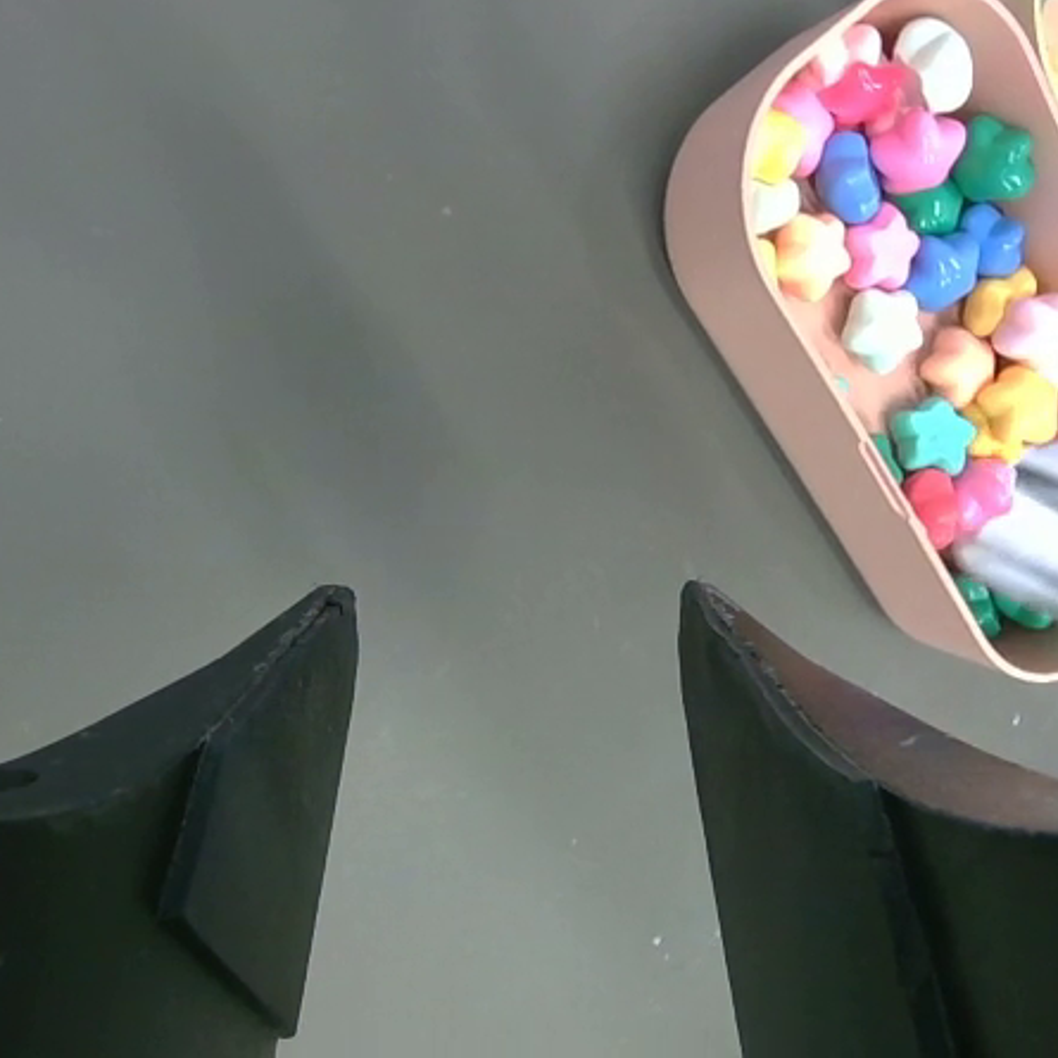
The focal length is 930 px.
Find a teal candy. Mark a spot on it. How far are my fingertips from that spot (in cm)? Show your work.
Where the fingertips would meet: at (514, 609), depth: about 14.9 cm
Teal candy: at (933, 438), depth: about 27.1 cm
Forward = object depth - fingertip depth = 27.1 - 14.9 = 12.2 cm
Right of the fingertips: about 12.3 cm
Down from the fingertips: about -3.4 cm
Distance = sqrt(forward^2 + right^2 + down^2) = sqrt(12.2^2 + 12.3^2 + (-3.4)^2) = 17.7 cm
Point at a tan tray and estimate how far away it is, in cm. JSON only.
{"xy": [778, 345], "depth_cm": 22.5}
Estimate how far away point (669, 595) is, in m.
0.262
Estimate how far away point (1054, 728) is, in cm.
32.8
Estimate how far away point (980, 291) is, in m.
0.274
